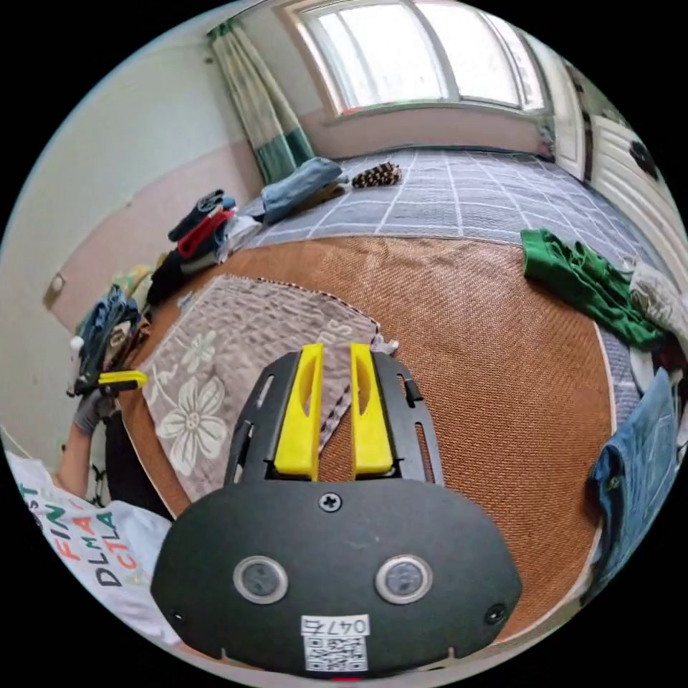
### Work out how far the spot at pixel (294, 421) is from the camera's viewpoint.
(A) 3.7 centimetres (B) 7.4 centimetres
(B)

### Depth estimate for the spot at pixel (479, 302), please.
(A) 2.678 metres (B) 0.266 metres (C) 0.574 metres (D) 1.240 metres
(B)

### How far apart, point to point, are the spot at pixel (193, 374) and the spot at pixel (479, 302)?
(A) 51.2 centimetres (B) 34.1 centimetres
(A)

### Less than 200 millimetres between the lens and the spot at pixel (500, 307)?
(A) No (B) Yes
(A)

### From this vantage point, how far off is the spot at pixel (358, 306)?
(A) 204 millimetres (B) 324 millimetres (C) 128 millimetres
(B)

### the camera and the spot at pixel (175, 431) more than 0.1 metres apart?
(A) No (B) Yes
(B)

